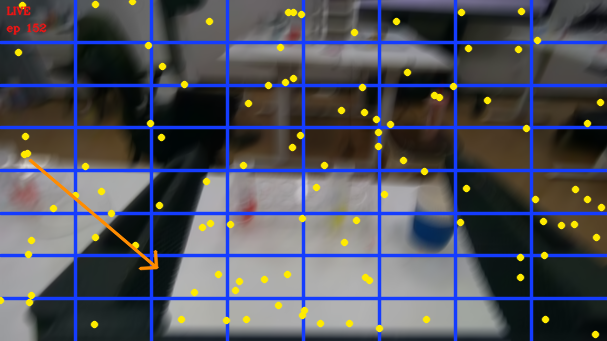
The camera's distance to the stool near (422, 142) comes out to 1321 millimeters.
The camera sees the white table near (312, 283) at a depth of 429 millimeters.
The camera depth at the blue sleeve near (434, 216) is 435 millimeters.
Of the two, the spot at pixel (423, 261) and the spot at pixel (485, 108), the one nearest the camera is the spot at pixel (423, 261).
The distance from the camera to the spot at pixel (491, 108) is 2921 millimeters.
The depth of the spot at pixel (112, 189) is 602 millimeters.
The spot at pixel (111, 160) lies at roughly 2056 millimeters from the camera.
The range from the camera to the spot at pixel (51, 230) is 369 millimeters.
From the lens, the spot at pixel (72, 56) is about 2785 millimeters away.
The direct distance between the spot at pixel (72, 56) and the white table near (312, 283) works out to 3392 millimeters.
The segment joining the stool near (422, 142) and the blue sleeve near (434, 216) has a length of 966 millimeters.
